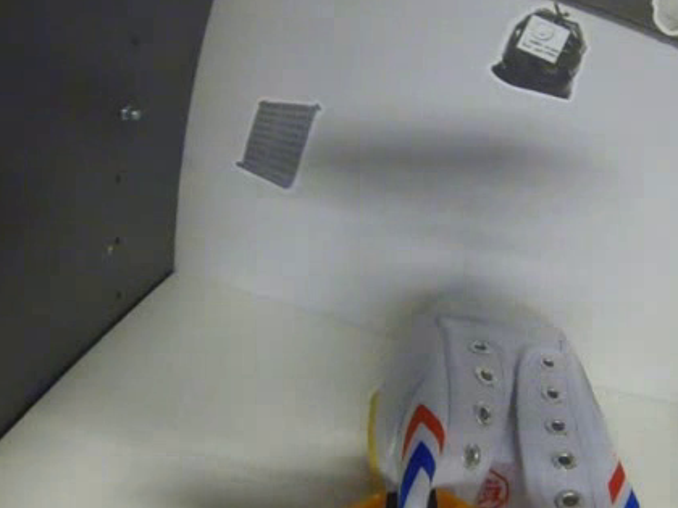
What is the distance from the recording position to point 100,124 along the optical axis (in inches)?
6.87

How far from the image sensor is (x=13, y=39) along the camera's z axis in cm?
11.2

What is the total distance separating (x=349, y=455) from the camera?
0.638ft

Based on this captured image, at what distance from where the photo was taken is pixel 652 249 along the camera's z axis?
0.704 feet

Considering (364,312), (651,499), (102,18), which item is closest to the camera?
(102,18)

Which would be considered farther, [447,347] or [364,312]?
[364,312]

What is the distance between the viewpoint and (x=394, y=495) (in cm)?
13.1

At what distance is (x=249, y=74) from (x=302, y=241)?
0.319 feet

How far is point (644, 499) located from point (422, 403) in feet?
0.448

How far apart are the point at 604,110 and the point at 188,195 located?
20.8cm

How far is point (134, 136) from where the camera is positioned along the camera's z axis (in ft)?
0.664

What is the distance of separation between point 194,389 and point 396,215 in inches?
5.10

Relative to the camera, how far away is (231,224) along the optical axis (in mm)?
266

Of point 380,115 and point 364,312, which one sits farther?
point 364,312

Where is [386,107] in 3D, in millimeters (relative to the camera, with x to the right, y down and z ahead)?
(20, -74, 218)

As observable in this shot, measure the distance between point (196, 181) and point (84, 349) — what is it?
0.361 ft

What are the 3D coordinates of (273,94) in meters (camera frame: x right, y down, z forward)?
(-0.032, -0.084, 0.228)

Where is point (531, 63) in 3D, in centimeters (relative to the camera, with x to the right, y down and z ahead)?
(7.8, -9.2, 19.2)

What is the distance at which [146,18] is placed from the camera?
17.0cm

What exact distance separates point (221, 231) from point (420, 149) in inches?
4.55

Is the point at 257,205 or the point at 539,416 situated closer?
the point at 539,416

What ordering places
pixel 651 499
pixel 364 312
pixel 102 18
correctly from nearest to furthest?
pixel 102 18 < pixel 651 499 < pixel 364 312

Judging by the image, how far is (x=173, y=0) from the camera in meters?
0.182
